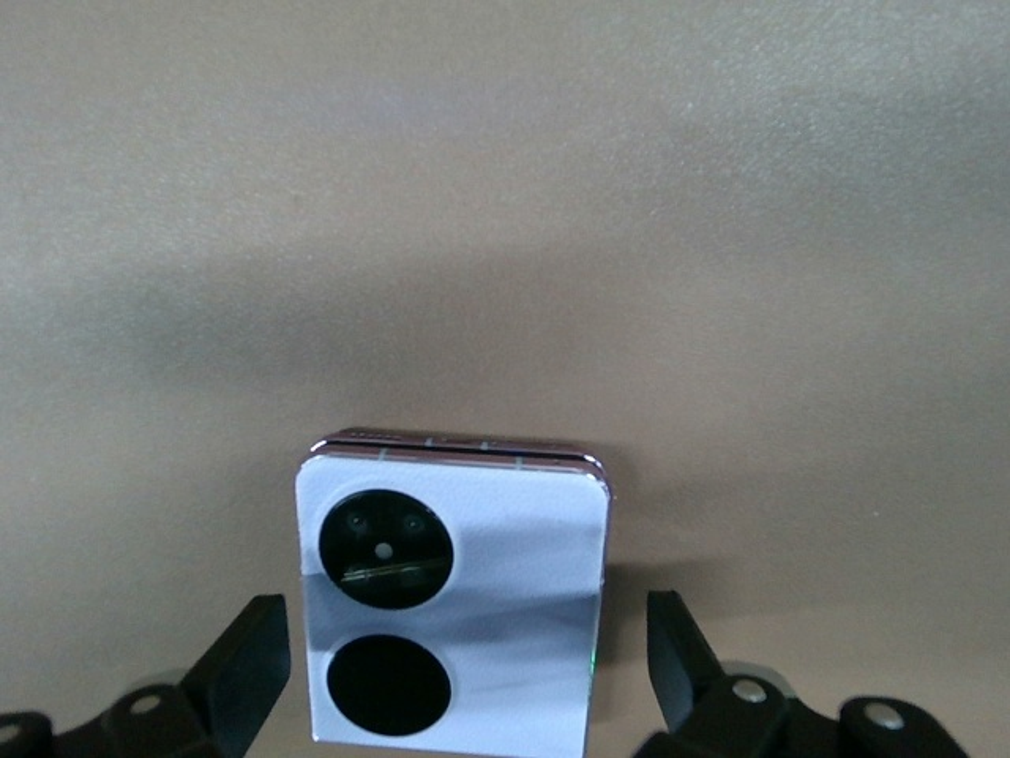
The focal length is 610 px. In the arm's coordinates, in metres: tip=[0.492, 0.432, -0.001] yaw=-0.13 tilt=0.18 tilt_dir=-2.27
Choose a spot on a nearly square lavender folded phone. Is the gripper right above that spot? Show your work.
Nearly square lavender folded phone: at (450, 608)
Where the gripper would land: (468, 603)
Offset right in the picture ≈ -0.001 m
Offset up in the picture ≈ 0.010 m
Picture right, in the arm's axes = (cos(yaw), sin(yaw)) = (cos(-0.13), sin(-0.13)) = (0.992, -0.130)
Picture up, in the arm's axes = (-sin(yaw), cos(yaw)) = (0.130, 0.992)
Move = offset right × picture right + offset up × picture up = -0.001 × (0.992, -0.130) + 0.010 × (0.130, 0.992) = (0.000, 0.010) m
New position = tip + move = (0.492, 0.432) + (0.000, 0.010) = (0.492, 0.442) m
Length of the move = √(0.000² + 0.010²) = 0.010 m
Lined up (within 0.02 m)? 0.010 < 0.02, so yes
